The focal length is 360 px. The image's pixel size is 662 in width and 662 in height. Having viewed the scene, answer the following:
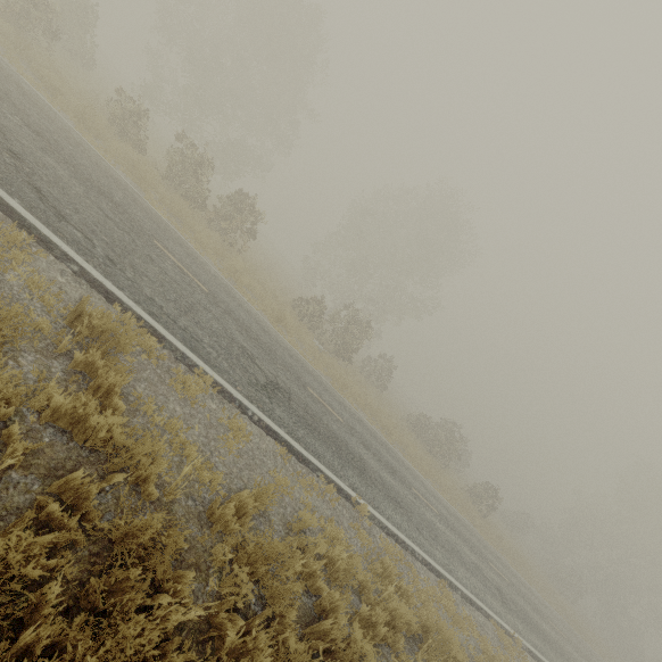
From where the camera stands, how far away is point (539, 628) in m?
14.3

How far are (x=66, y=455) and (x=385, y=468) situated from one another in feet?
33.8

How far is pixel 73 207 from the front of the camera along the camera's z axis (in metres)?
6.63

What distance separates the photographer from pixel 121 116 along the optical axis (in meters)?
16.0

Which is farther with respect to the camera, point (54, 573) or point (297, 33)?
point (297, 33)

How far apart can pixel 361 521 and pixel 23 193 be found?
857cm

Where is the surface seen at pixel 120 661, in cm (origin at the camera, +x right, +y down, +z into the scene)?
(-135, 211, 224)

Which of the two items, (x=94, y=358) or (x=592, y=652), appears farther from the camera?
(x=592, y=652)

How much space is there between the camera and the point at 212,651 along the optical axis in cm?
325

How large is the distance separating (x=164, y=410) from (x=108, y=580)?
7.78ft

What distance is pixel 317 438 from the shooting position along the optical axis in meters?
8.73

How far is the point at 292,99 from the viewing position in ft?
111

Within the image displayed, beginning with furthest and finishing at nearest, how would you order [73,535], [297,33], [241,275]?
[297,33], [241,275], [73,535]

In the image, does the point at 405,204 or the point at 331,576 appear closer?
the point at 331,576

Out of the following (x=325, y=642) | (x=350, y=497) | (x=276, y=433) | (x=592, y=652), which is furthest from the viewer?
(x=592, y=652)

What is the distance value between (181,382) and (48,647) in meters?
3.53

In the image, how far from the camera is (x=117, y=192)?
946cm

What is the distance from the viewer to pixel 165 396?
205 inches

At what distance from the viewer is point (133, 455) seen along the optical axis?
3440mm

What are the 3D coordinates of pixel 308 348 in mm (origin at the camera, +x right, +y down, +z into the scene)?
(-1123, 894, 18010)
